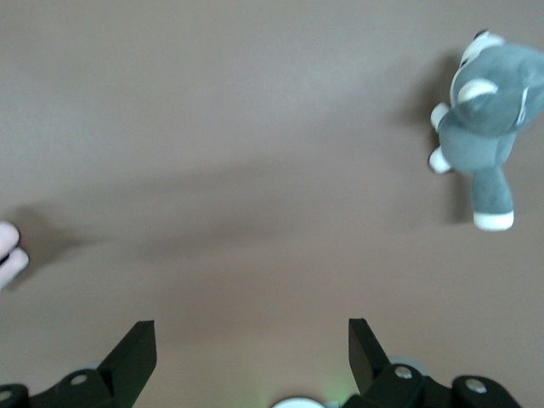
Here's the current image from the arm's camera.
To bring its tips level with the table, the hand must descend 43 centimetres.
